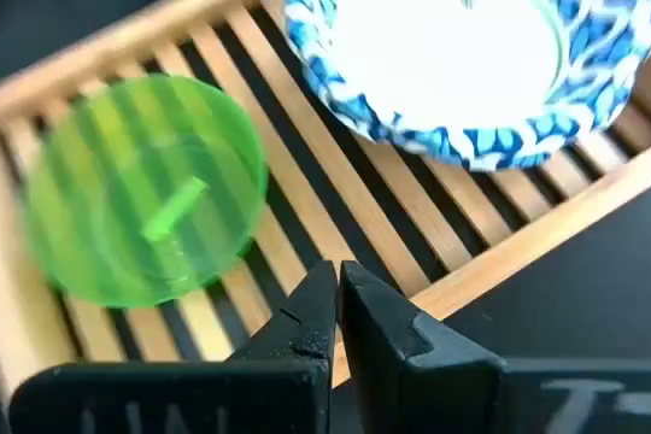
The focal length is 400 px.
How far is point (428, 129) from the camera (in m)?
0.171
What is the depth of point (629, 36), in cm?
17.5
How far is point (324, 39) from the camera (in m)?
0.203
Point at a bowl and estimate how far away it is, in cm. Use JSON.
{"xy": [473, 82], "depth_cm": 21.8}
